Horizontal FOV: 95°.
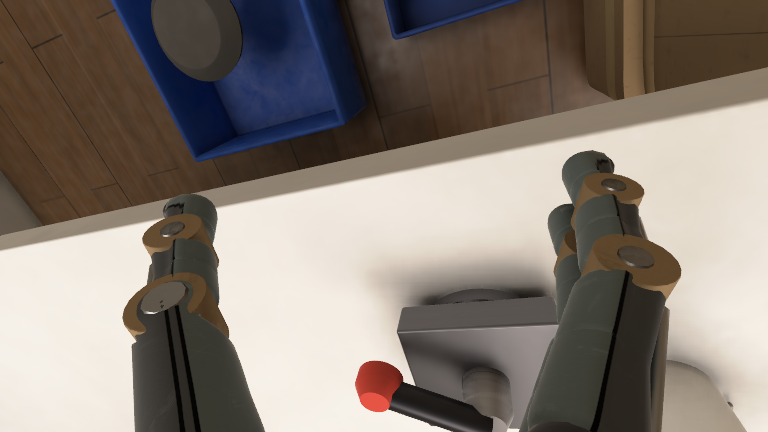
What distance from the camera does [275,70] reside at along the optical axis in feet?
3.06

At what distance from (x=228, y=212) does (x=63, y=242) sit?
165 millimetres

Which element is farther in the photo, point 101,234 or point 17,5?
point 17,5

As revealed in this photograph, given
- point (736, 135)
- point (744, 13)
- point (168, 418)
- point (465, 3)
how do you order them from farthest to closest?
point (465, 3), point (744, 13), point (736, 135), point (168, 418)

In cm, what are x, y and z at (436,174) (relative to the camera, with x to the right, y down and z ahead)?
(2.9, -2.3, 19.5)

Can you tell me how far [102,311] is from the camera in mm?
323

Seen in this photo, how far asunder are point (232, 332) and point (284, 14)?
0.82 m

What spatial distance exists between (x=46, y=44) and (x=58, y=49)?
3.9 cm

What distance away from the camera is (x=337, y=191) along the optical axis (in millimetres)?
213

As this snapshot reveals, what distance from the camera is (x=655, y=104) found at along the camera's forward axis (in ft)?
0.59

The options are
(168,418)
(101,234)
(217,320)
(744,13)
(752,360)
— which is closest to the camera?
(168,418)

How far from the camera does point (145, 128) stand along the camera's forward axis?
1.12 metres

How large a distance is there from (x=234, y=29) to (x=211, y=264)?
75.5cm

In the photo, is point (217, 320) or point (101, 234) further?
point (101, 234)

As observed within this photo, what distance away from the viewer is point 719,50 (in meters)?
0.42

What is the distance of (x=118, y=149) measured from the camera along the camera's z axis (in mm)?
1177

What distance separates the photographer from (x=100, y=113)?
1.12 metres

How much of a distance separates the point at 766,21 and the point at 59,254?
68.5cm

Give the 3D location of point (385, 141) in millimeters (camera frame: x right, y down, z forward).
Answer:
(4, -204, 975)

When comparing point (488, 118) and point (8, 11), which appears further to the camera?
point (8, 11)

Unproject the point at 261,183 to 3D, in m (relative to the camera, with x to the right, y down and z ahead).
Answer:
(-0.090, -0.024, 0.262)

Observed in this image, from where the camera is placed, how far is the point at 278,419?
348 mm

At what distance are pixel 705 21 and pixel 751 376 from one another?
0.43m
